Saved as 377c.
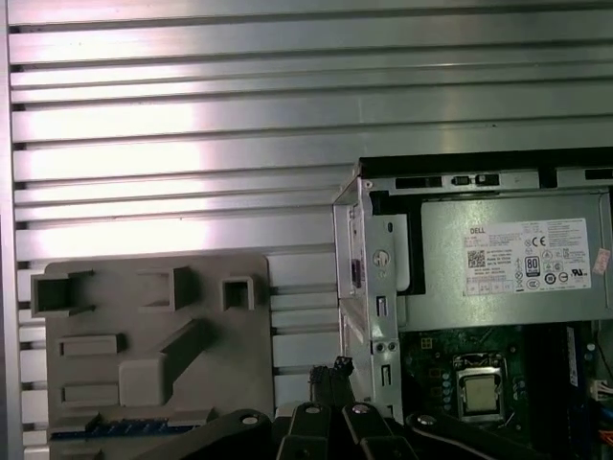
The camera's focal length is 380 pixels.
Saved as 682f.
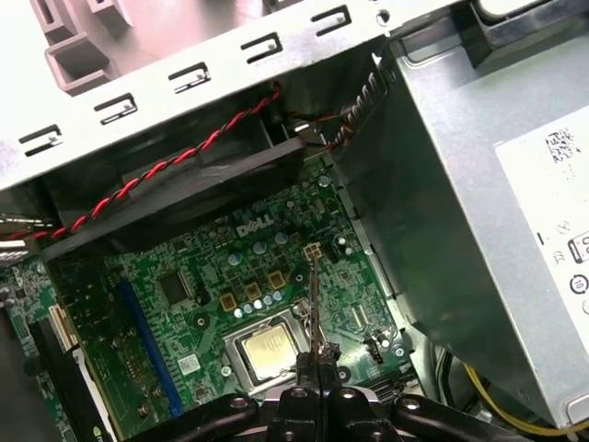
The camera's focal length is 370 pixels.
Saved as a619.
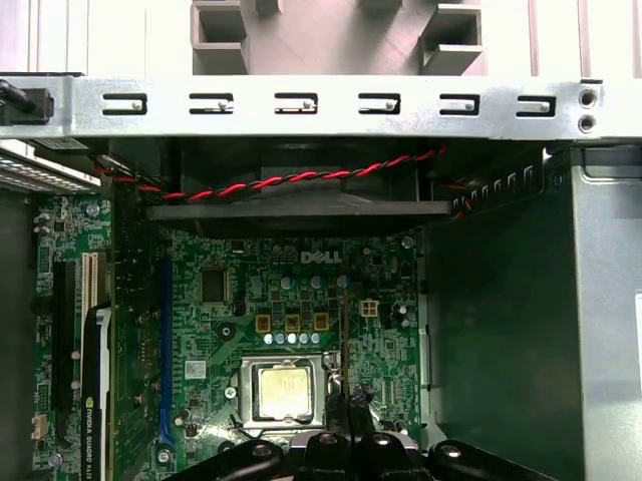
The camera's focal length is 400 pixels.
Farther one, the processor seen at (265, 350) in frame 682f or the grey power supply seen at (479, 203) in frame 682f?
processor
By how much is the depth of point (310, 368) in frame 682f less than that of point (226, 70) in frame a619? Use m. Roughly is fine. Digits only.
0.12
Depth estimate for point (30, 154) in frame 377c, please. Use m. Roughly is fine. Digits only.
0.38
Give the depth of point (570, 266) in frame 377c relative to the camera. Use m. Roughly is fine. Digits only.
0.23
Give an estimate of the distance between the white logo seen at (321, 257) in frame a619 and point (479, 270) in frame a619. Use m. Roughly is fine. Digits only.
0.10
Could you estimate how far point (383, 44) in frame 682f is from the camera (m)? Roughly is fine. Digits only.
0.12
